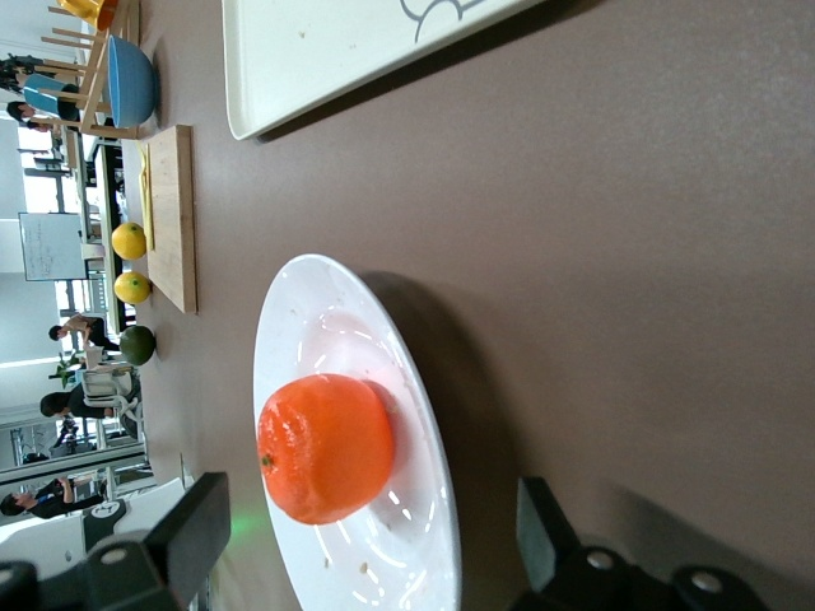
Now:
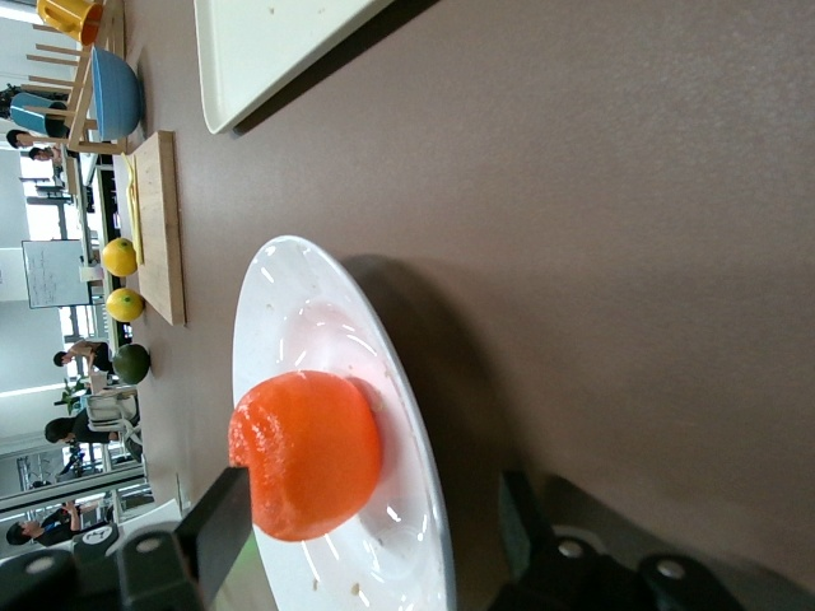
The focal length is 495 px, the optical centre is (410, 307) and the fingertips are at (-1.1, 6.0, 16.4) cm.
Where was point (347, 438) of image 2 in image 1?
[365, 436]
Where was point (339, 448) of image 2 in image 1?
[358, 445]
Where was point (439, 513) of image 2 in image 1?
[448, 504]
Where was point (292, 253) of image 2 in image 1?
[318, 270]
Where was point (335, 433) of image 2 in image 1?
[355, 432]
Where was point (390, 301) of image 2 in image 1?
[405, 314]
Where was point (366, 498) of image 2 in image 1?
[379, 488]
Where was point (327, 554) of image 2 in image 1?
[338, 536]
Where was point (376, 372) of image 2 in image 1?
[391, 377]
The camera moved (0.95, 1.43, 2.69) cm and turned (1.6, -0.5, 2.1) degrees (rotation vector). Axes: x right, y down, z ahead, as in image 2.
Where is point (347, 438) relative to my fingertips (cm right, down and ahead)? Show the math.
Same point in image 1: (365, 436)
Lens distortion: small
Without the rotation = (365, 436) rotated by (-1.6, 0.5, -2.1) degrees = (374, 452)
Shift in x = 374 - 347 = 27 px
Pixels from centre = 374 - 410 = -36 px
Depth = (focal length * move right - pixels from centre * move ahead) / shift = (495 * 0.95 - (-36) * 2.69) / 27 = (470.25 - (-96.84)) / 27 = 567.09 / 27 = 21.0 cm
Right of the camera = (x - centre x) * depth / focal length = (347 - 410) * 21.0 / 495 = -2.7 cm
Down from the camera = (y - centre y) * depth / focal length = (438 - 307) * 21.0 / 495 = 5.6 cm
Offset = (right, down, depth) - fingertips = (-2.7, 5.6, 21.0) - (-1.1, 6.0, 16.4) = (-1.6, -0.4, 4.6) cm
Between the fingers? no
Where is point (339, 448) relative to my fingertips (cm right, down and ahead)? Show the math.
Same point in image 1: (358, 445)
Lens distortion: small
Without the rotation = (358, 445) rotated by (-1.6, 0.5, -2.1) degrees = (367, 462)
Shift in x = 367 - 339 = 28 px
Pixels from centre = 367 - 410 = -43 px
Depth = (focal length * move right - pixels from centre * move ahead) / shift = (495 * 0.95 - (-43) * 2.69) / 28 = (470.25 - (-115.67)) / 28 = 585.92 / 28 = 20.9 cm
Right of the camera = (x - centre x) * depth / focal length = (339 - 410) * 20.9 / 495 = -3.0 cm
Down from the camera = (y - centre y) * depth / focal length = (448 - 307) * 20.9 / 495 = 6.0 cm
Offset = (right, down, depth) - fingertips = (-3.0, 6.0, 20.9) - (-1.1, 6.0, 16.4) = (-1.9, 0.0, 4.5) cm
Between the fingers? no
